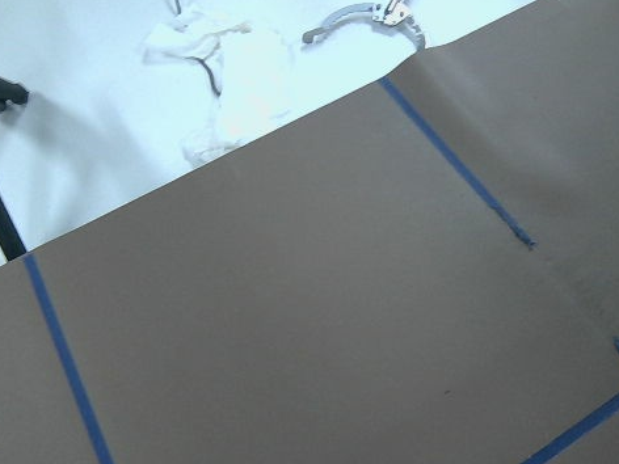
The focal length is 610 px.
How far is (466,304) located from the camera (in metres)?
0.52

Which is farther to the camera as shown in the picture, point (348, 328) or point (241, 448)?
point (348, 328)

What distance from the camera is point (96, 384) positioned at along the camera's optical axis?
1.678ft

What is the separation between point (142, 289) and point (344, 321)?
18.3cm

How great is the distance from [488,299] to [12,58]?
0.72 metres

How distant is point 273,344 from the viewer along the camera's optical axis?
20.27 inches

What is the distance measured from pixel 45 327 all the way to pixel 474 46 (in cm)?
51.1

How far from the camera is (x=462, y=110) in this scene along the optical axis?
61.9 cm

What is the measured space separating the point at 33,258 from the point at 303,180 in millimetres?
261

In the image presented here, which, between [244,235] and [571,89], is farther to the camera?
[571,89]

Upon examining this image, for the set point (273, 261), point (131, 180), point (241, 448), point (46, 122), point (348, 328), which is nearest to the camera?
point (241, 448)

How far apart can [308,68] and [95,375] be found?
1.561ft

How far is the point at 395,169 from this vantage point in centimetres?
59.1

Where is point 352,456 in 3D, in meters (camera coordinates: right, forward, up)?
(0.033, 0.464, -0.173)

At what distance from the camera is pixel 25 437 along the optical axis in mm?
496

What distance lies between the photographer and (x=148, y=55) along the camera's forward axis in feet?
2.75

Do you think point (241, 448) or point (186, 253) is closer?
point (241, 448)

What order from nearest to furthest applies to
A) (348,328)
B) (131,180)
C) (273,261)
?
(348,328) < (273,261) < (131,180)

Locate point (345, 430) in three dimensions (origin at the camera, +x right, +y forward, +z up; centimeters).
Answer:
(2.8, 47.4, -15.6)

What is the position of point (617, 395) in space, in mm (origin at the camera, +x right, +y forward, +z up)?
(243, 468, -129)

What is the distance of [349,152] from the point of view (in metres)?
0.61

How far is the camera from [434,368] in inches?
19.35

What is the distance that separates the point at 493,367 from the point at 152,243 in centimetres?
32.3
